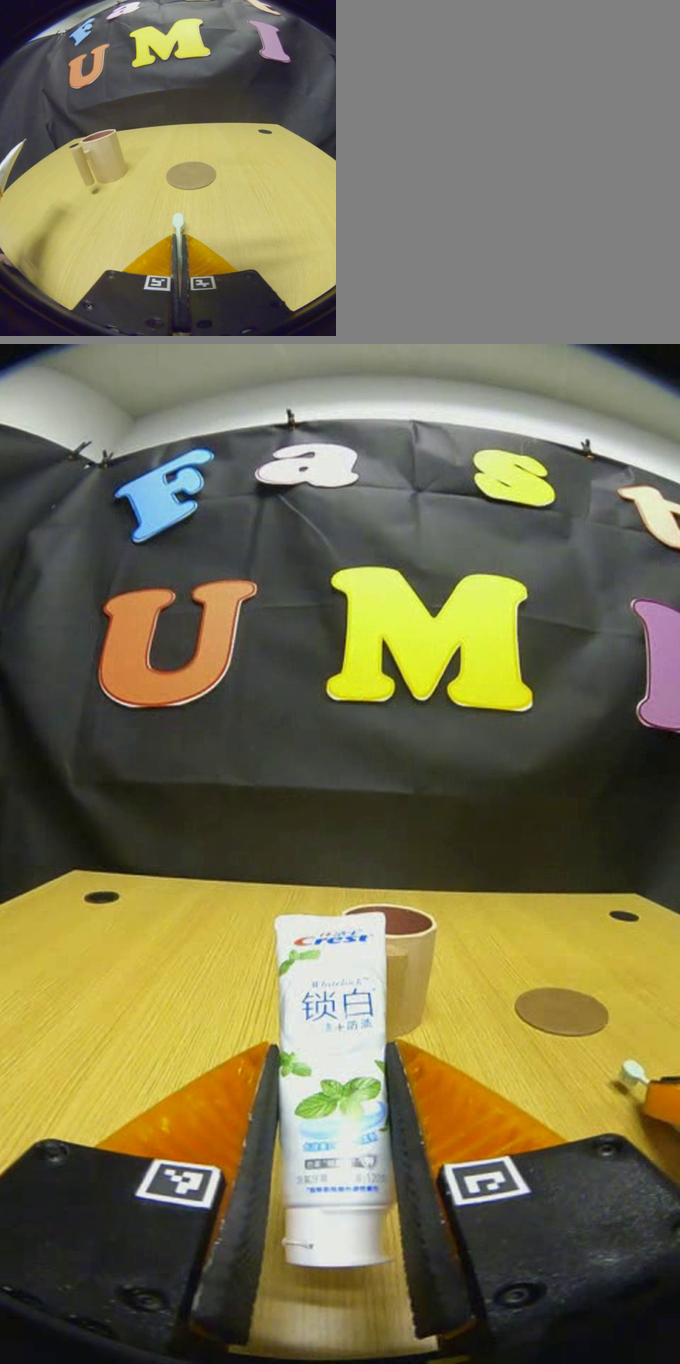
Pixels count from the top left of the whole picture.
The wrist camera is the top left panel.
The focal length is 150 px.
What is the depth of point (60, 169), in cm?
36.7
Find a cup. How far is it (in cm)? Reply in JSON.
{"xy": [105, 156], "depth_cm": 24.7}
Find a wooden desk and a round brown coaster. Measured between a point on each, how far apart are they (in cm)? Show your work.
Wooden desk: at (264, 205), depth: about 19.5 cm
Round brown coaster: at (191, 174), depth: about 28.3 cm
Gap across the image: about 11.7 cm
Depth gap = 28.3 - 19.5 = 8.8 cm
Distance = sqrt(gap across the image^2 + depth gap^2) = sqrt(11.7^2 + 8.8^2) = 14.6 cm
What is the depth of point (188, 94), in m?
0.564
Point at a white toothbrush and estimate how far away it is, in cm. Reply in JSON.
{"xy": [178, 222], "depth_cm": 17.1}
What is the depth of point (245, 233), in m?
0.159
